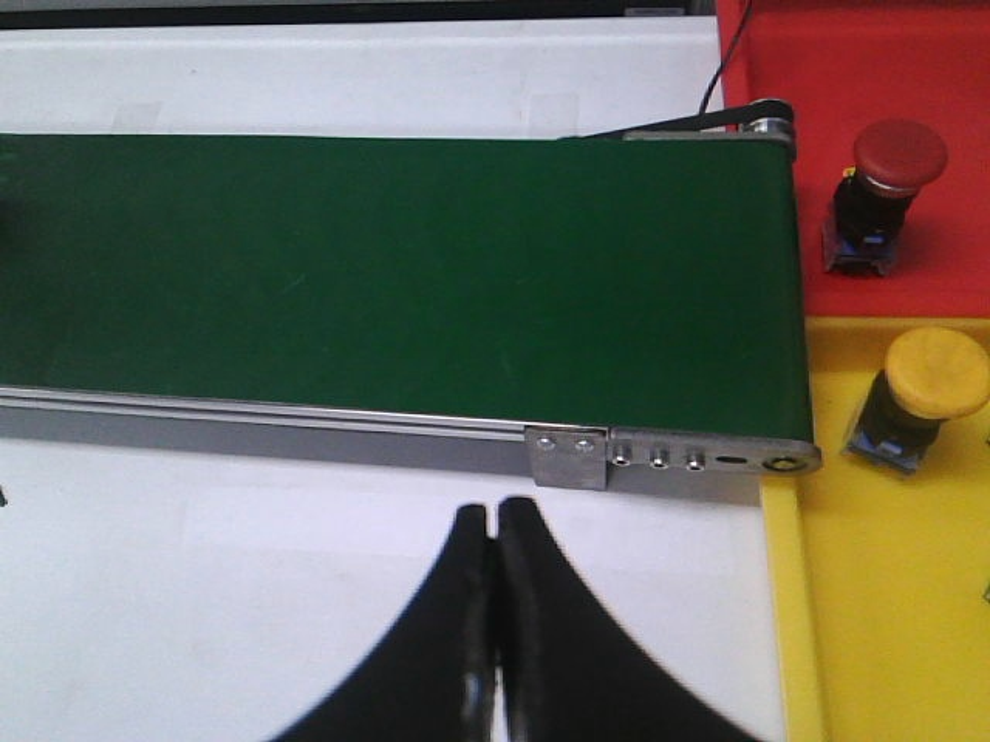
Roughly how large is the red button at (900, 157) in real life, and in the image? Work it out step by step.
Real size ≈ 3.6 cm
Opposite edges: (900, 119), (900, 195)
Apparent size = 195 - 119 = 76 px
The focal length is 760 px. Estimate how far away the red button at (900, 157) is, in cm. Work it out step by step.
Distance = focal length * real size / apparent size = 760 * 3.6 / 76 = 36.0 cm
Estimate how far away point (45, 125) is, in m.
0.532
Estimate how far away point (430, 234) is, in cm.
36.0
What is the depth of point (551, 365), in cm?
32.1
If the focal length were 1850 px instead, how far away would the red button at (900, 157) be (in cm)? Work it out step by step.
Distance = focal length * real size / apparent size = 1850 * 3.6 / 76 = 87.6 cm
